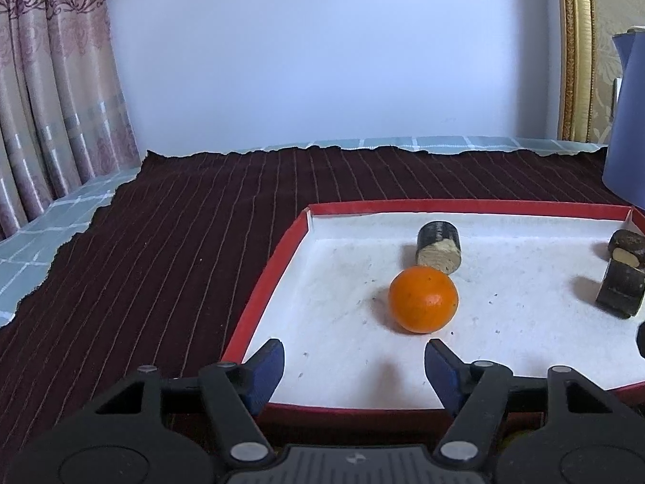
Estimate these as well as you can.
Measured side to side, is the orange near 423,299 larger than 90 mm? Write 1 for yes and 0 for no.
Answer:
0
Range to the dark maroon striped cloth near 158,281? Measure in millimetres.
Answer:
291 mm.
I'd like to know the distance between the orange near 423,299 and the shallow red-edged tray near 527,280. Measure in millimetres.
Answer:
103 mm.
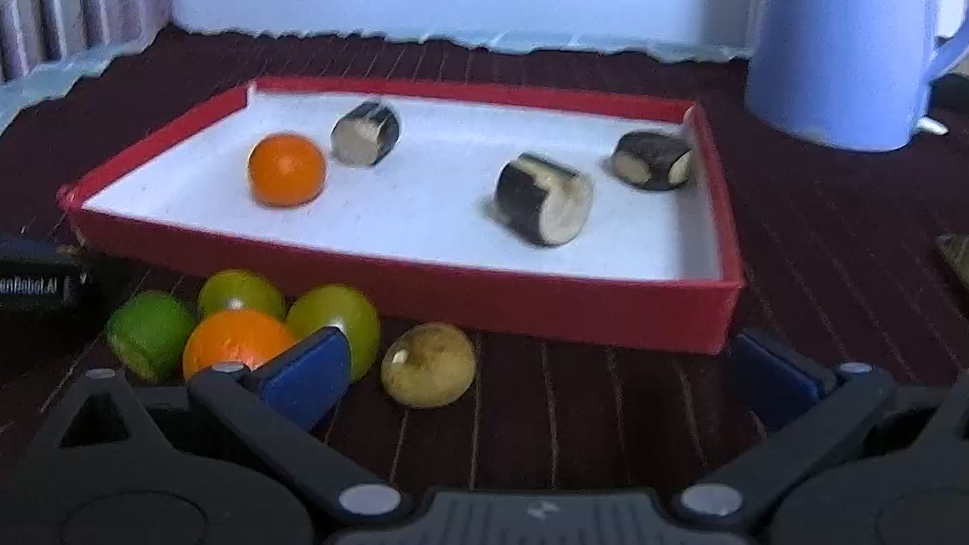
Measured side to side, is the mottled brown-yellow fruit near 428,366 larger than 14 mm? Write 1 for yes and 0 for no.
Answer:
1
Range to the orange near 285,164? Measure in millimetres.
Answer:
282 mm.
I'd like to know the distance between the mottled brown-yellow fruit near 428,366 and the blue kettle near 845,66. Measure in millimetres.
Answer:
363 mm.
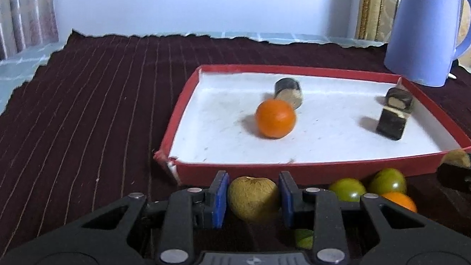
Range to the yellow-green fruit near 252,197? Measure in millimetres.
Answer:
128 mm.
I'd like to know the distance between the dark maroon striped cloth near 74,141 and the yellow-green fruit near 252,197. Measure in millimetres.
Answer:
239 mm.
